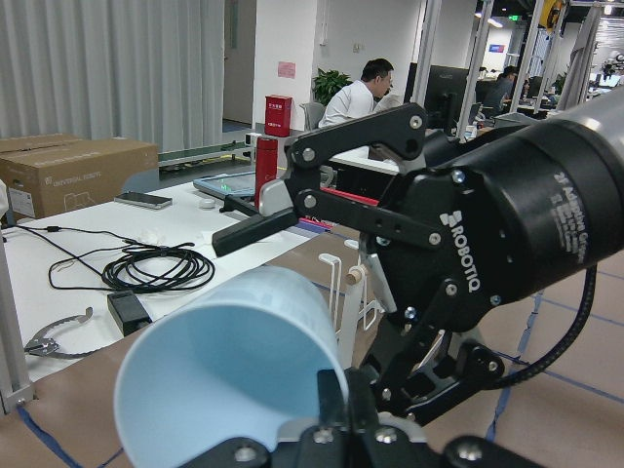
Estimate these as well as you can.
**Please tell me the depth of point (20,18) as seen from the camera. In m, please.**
The camera is 3.037 meters from point (20,18).

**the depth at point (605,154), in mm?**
Roughly 192 millimeters.

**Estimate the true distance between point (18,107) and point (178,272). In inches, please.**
I get 118.4 inches.

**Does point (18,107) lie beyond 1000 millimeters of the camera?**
Yes.

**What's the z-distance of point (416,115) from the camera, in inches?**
Maybe 7.5 inches.

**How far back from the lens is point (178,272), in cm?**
Maybe 96.0 centimeters.

